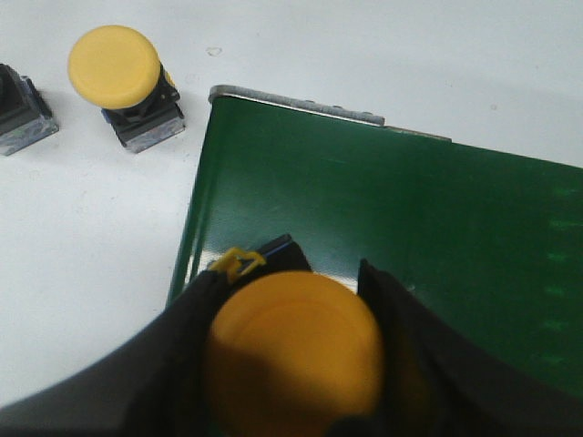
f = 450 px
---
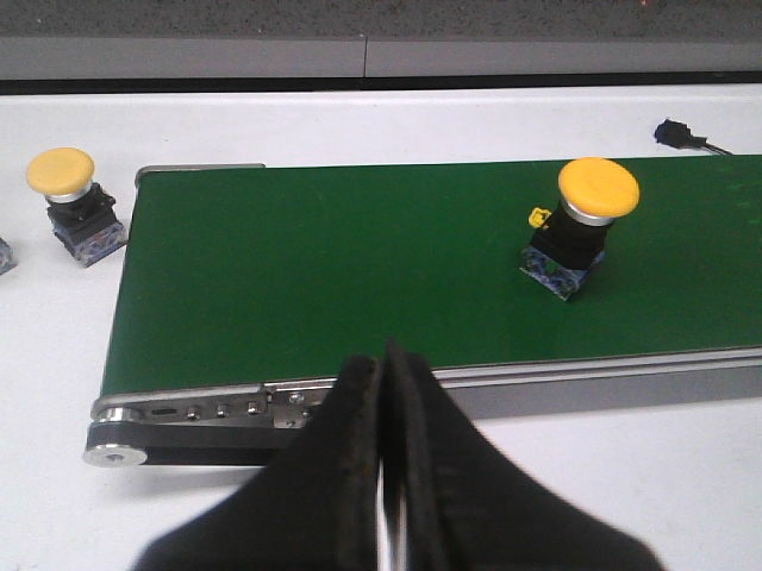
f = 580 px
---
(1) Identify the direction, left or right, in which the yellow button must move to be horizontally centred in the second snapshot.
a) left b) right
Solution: a) left
